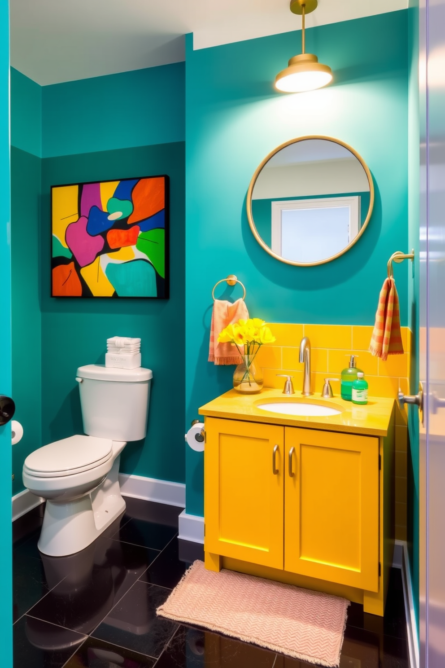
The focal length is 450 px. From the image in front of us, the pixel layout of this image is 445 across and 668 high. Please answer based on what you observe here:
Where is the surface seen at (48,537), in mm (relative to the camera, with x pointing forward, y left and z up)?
(2227, 853, -996)

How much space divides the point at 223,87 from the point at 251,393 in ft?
5.02

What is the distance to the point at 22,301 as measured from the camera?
2877 mm

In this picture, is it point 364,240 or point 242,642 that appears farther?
point 364,240

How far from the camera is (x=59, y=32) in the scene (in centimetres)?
238

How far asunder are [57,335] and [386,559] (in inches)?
90.8

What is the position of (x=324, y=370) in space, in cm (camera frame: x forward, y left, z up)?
(218, -49, -18)

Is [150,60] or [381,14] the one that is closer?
[381,14]

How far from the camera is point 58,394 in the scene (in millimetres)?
3023

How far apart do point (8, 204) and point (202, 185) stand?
143 centimetres

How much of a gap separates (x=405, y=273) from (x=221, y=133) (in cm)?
114

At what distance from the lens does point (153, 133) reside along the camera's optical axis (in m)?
2.71

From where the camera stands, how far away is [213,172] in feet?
7.64

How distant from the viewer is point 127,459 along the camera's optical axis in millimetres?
2863

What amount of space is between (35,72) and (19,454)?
2359 millimetres

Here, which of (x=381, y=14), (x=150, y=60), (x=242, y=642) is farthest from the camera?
(x=150, y=60)

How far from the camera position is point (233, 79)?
226 cm

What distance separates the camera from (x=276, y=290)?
224 centimetres

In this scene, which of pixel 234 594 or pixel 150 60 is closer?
pixel 234 594

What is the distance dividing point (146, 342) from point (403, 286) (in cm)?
151

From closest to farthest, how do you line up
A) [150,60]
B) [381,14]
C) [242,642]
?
[242,642]
[381,14]
[150,60]

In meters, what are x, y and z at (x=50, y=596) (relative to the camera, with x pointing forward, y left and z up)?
(1.89, 0.72, -1.10)

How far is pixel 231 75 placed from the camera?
226cm
